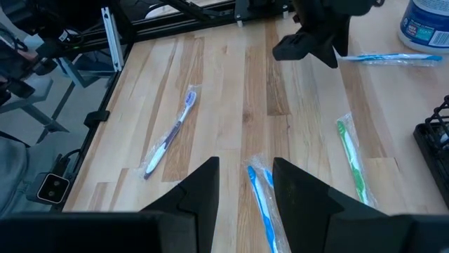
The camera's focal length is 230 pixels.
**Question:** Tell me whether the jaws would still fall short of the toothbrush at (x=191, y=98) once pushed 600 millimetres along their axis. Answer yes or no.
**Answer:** No.

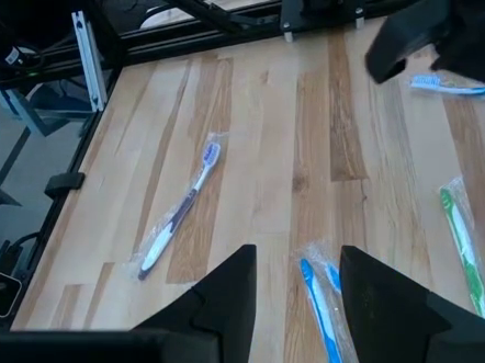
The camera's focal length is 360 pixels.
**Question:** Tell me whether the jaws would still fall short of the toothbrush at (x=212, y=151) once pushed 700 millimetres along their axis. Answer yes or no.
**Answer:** No.

